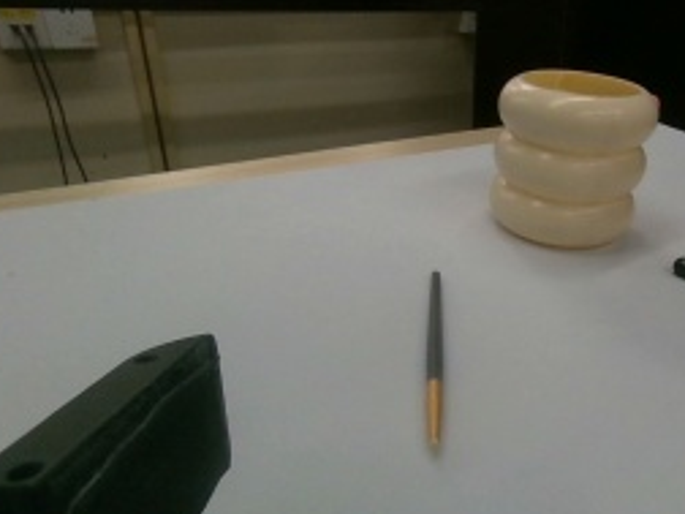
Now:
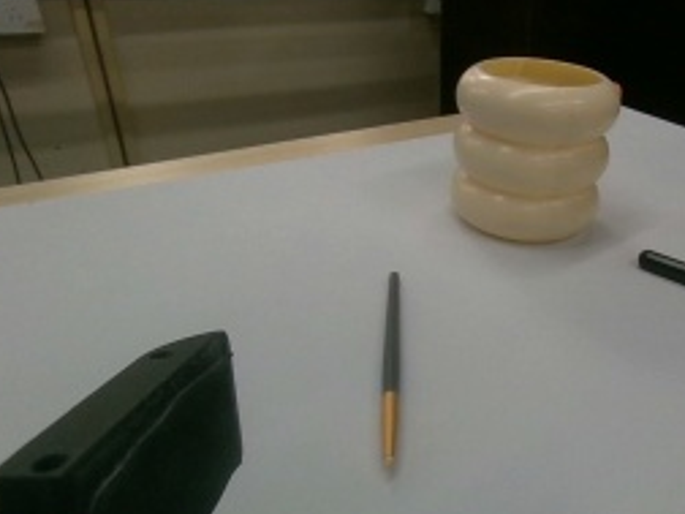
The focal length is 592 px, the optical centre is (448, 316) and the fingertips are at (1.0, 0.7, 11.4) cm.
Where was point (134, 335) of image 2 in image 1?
[171, 328]
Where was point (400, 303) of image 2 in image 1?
[442, 300]
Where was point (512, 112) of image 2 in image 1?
[553, 120]
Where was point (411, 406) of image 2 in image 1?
[453, 399]
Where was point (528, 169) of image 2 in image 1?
[567, 176]
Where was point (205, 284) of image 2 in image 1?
[247, 278]
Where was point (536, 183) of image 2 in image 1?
[575, 190]
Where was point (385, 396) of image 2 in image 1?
[429, 385]
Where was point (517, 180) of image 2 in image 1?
[556, 187]
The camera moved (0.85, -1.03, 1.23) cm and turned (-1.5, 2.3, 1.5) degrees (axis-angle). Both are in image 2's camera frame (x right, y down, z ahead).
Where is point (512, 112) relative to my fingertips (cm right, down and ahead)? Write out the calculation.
In image 1: (553, 120)
Lens distortion: small
Without the rotation = (553, 120) rotated by (1.5, -2.3, -1.5) degrees = (524, 102)
Disparity in x = 524 - 512 = 12 px
Pixels from centre = 524 - 448 = 76 px
Depth = (focal length * move right - pixels from centre * move ahead) / disparity = (592 * 0.85 - 76 * 1.23) / 12 = (503.2 - 93.48) / 12 = 409.72 / 12 = 34.1 cm
Right of the camera = (x - centre x) * depth / focal length = (512 - 448) * 34.1 / 592 = 3.7 cm
Down from the camera = (y - centre y) * depth / focal length = (112 - 316) * 34.1 / 592 = -11.8 cm
Offset = (right, down, depth) - fingertips = (3.7, -11.8, 34.1) - (1.0, 0.7, 11.4) = (2.7, -12.5, 22.7) cm
Between the fingers? no
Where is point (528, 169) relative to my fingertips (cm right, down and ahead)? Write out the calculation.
In image 1: (567, 176)
Lens distortion: small
Without the rotation = (567, 176) rotated by (1.5, -2.3, -1.5) degrees = (539, 158)
Disparity in x = 539 - 528 = 11 px
Pixels from centre = 539 - 448 = 91 px
Depth = (focal length * move right - pixels from centre * move ahead) / disparity = (592 * 0.85 - 91 * 1.23) / 11 = (503.2 - 111.93) / 11 = 391.27 / 11 = 35.6 cm
Right of the camera = (x - centre x) * depth / focal length = (528 - 448) * 35.6 / 592 = 4.8 cm
Down from the camera = (y - centre y) * depth / focal length = (169 - 316) * 35.6 / 592 = -8.8 cm
Offset = (right, down, depth) - fingertips = (4.8, -8.8, 35.6) - (1.0, 0.7, 11.4) = (3.8, -9.5, 24.2) cm
Between the fingers? no
